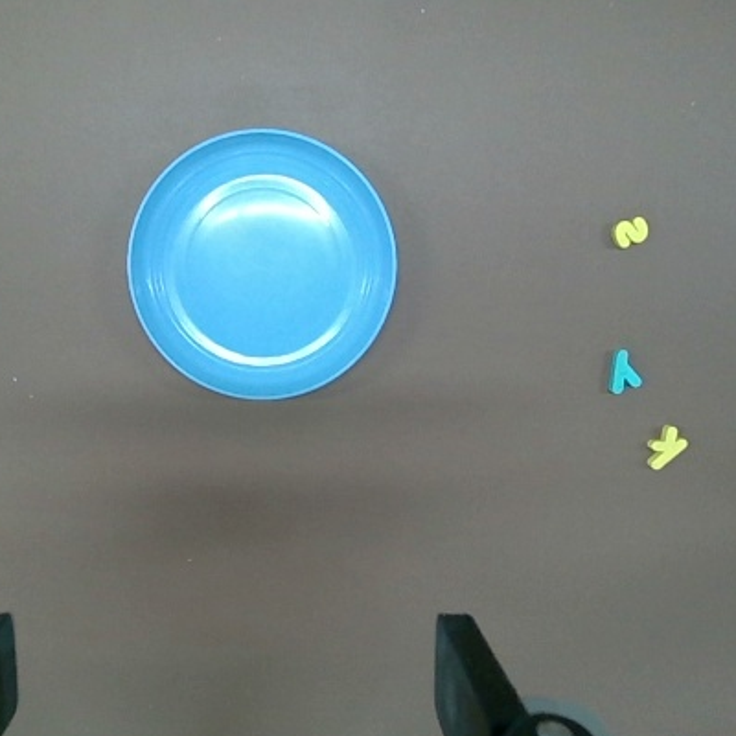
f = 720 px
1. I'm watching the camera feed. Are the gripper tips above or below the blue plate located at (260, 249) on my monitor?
below
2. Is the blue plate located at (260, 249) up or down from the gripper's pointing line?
up
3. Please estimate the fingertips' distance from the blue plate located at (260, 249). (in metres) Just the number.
0.401
